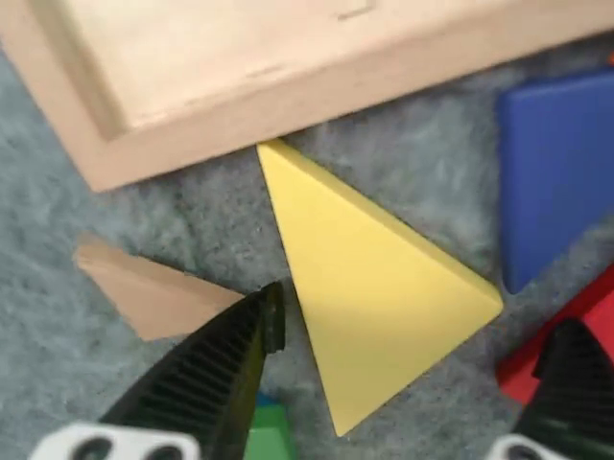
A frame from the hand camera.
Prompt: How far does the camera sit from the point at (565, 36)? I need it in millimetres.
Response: Approximately 76 mm.

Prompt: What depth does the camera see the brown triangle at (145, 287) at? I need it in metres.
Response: Approximately 0.111 m.

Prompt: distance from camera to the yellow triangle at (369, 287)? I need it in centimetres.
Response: Approximately 10.5 cm.

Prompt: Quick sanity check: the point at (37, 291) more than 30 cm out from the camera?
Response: No.

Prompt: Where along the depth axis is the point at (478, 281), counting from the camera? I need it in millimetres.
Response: Approximately 105 mm.

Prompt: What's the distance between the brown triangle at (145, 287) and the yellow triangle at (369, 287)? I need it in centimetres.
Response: Approximately 5.7 cm.

